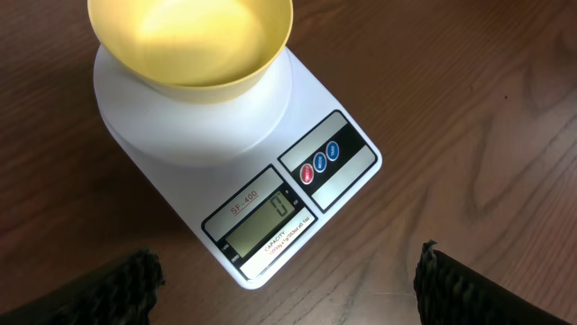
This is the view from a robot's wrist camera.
how much sideways and how much vertical for the gripper to target the pale yellow bowl at 199,46
Answer in m. Number only. Use signs: + is left and down.
+0.066, -0.055
am I lined up on the red button at 307,172 to within 0.02 meters
True or false?
False
How far forward until the jaws are level with the pale yellow bowl at 199,46? Answer in m. Number only.
0.157
if the hand moves 0.09 meters straight ahead, does it still fall short of the scale at 257,162
True or false?
True
does the gripper's pointing line pass within 0.015 meters of the scale at 257,162
True or false?
False
Ignoring left-right and up-down, how far ahead of the fingers along the gripper's pointing direction is the red button at 307,172? Answer in m. Number only.
0.129
